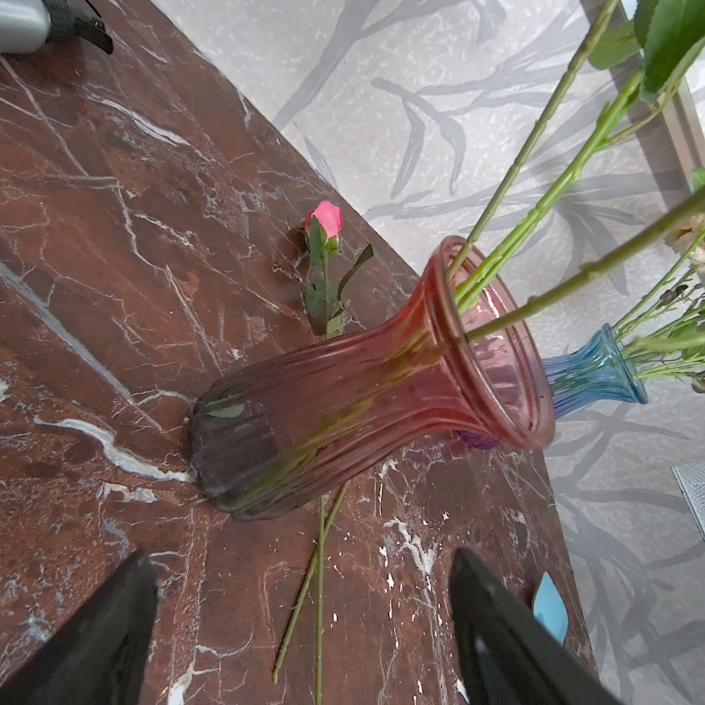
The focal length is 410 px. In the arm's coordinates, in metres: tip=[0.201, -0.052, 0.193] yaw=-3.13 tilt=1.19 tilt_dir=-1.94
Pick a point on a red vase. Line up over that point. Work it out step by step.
Red vase: at (293, 423)
Going straight down, the gripper lands at: (46, 606)
Gap right in the picture ≈ 0.074 m
Gap up in the picture ≈ 0.082 m
Picture right, in the arm's axes = (cos(yaw), sin(yaw)) = (cos(-3.13), sin(-3.13)) = (-1.000, -0.012)
Picture up, in the arm's axes = (-sin(yaw), cos(yaw)) = (0.012, -1.000)
Move = gap right × picture right + gap up × picture up = 0.074 × (-1.000, -0.012) + 0.082 × (0.012, -1.000) = (-0.073, -0.083) m
New position = tip + move = (0.201, -0.052) + (-0.073, -0.083) = (0.128, -0.135) m
Length of the move = √((-0.073)² + (-0.083)²) = 0.111 m
Lined up before the move (within 0.02 m)? 0.111 ≥ 0.02, so no
